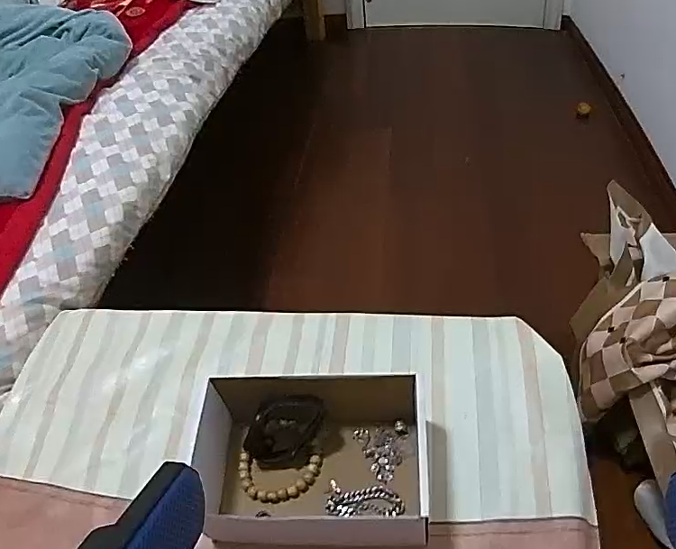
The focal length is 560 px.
In this image, the depth of the surface at (562, 438) is roughly 44 centimetres.
Seen from the camera, the surface at (209, 154) lies further off than the surface at (553, 268) by about 49 centimetres.
The camera sees the surface at (4, 316) at a depth of 60 centimetres.
The surface at (264, 141) lies at roughly 170 centimetres from the camera.
Seen from the camera, the surface at (275, 222) lies at a depth of 142 centimetres.
